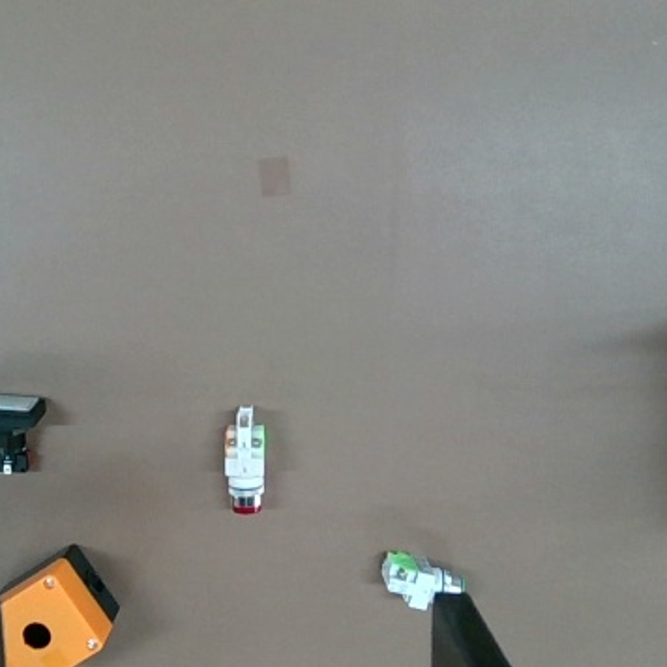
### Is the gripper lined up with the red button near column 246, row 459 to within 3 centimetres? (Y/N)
N

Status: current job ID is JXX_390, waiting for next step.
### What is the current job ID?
The current job ID is JXX_390.

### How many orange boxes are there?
One orange box

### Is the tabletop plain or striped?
Plain

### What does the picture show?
A grey-brown surface seen from above, with a few push-button parts, an orange and black box with a hole, and a dark gripper finger at the bottom edge.

